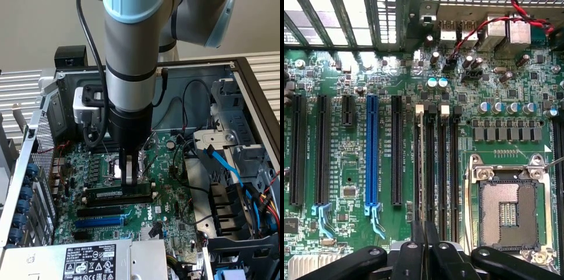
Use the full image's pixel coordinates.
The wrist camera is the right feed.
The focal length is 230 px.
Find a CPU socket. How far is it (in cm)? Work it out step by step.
Pixel: (510, 210)
Edges: (507, 180), (509, 249)
Size in the image = sqrt((509 - 507)^2 + (249 - 180)^2) = 69 px
Physical size ≈ 5.8 cm
Depth = focal length * physical size / size in the image = 230 * 5.8 / 69 = 19.3 cm
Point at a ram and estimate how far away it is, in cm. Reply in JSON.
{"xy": [420, 163], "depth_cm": 19.5}
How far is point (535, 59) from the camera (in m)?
0.21
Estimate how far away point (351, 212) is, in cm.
19.1
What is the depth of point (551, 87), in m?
0.21
